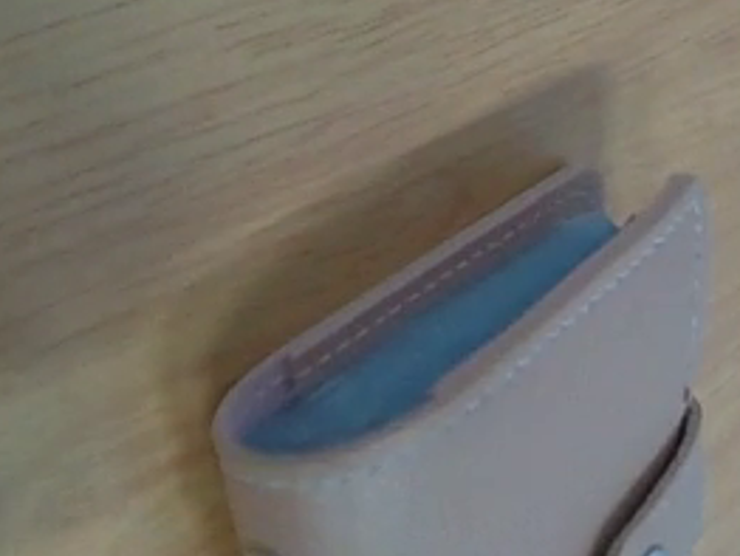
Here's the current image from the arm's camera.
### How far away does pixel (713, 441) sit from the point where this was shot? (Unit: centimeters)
roughly 23 centimeters

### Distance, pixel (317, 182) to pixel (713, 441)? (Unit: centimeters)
roughly 14 centimeters

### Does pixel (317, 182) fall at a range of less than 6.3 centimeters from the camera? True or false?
false

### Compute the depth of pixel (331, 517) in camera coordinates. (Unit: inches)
roughly 4 inches

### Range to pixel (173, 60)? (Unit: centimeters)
roughly 10 centimeters

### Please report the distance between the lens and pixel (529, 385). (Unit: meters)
roughly 0.13 meters

